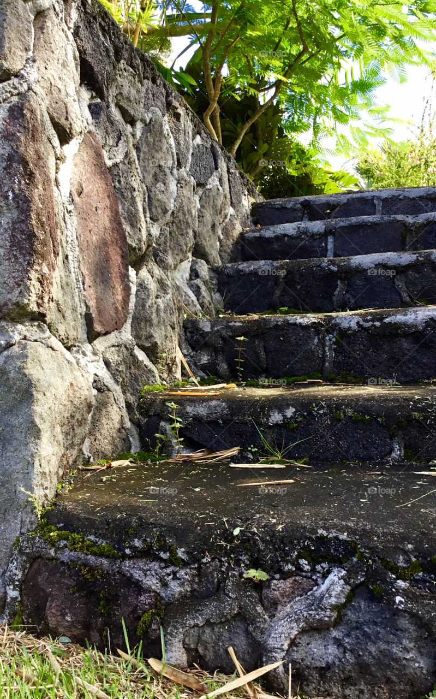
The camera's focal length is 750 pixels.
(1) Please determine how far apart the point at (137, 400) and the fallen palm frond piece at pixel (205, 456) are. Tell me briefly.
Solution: Somewhere around 24 cm.
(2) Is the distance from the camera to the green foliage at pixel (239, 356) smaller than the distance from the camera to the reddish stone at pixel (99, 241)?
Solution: Nope.
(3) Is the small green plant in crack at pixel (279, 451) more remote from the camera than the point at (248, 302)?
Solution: Nope.
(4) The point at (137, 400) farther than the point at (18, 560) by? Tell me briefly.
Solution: by 45 cm
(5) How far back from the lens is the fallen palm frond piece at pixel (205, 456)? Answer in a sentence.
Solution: It's 177 cm away.
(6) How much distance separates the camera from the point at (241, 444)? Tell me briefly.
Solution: About 178 cm from the camera.
